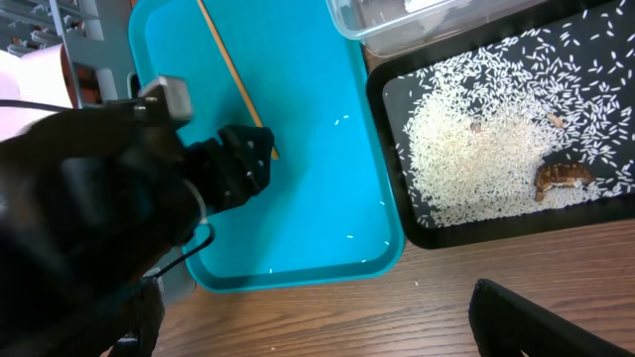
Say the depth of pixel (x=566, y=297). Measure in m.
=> approx. 0.307 m
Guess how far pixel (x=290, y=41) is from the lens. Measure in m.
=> approx. 0.373 m
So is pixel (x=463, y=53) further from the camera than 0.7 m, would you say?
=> no
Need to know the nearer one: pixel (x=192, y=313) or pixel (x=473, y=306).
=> pixel (x=473, y=306)
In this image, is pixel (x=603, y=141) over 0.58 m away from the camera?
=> no
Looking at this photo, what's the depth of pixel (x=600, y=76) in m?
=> approx. 0.276 m
